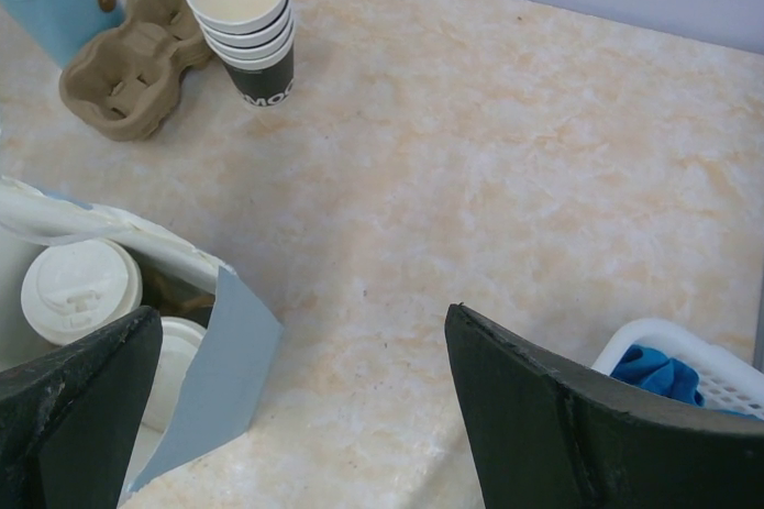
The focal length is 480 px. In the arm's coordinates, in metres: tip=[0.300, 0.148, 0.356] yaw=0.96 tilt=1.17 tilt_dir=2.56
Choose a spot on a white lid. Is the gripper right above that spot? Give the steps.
White lid: pixel (80, 288)
Going straight down, the gripper lands at: (325, 371)
Offset right in the picture ≈ -0.189 m
Offset up in the picture ≈ 0.055 m
Picture right, in the arm's axes = (cos(yaw), sin(yaw)) = (cos(0.96), sin(0.96)) = (0.574, 0.819)
Picture up, in the arm's axes = (-sin(yaw), cos(yaw)) = (-0.819, 0.574)
Move = offset right × picture right + offset up × picture up = -0.189 × (0.574, 0.819) + 0.055 × (-0.819, 0.574) = (-0.154, -0.123) m
New position = tip + move = (0.300, 0.148) + (-0.154, -0.123) = (0.146, 0.025) m
Length of the move = √((-0.154)² + (-0.123)²) = 0.197 m
Lined up (within 0.02 m)? 0.197 ≥ 0.02, so no
